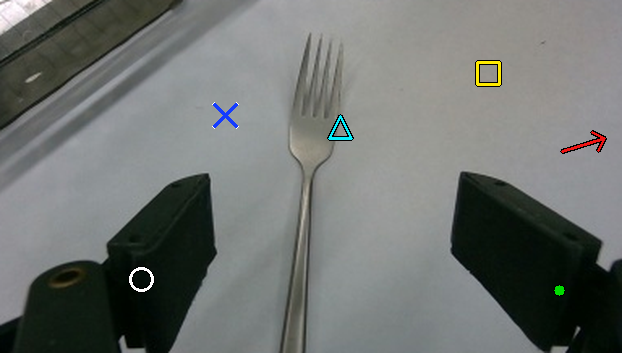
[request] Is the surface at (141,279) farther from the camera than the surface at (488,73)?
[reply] no
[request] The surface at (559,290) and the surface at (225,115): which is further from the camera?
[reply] the surface at (225,115)
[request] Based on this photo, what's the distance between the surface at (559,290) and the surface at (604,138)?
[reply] 18.5 cm
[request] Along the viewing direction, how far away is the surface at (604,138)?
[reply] 20.1 cm
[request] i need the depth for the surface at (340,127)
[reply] 18.6 cm
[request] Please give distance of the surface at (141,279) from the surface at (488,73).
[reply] 20.9 cm
